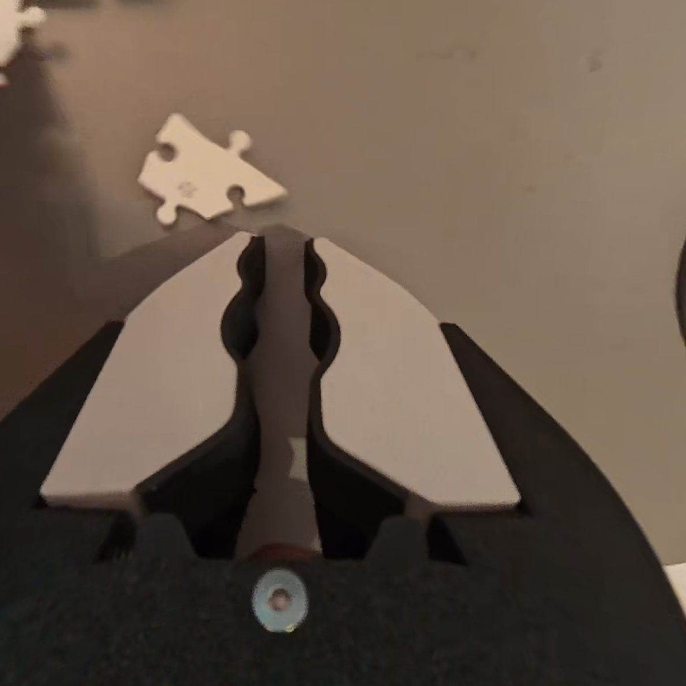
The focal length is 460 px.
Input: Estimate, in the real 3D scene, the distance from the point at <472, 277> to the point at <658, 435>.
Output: Roughly 93 mm in a straight line.
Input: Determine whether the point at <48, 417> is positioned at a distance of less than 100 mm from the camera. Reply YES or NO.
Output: YES
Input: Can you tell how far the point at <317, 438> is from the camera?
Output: About 74 mm from the camera.
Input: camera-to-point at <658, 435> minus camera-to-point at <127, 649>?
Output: By about 143 mm.
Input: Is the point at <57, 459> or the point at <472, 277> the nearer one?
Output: Going with the point at <57, 459>.
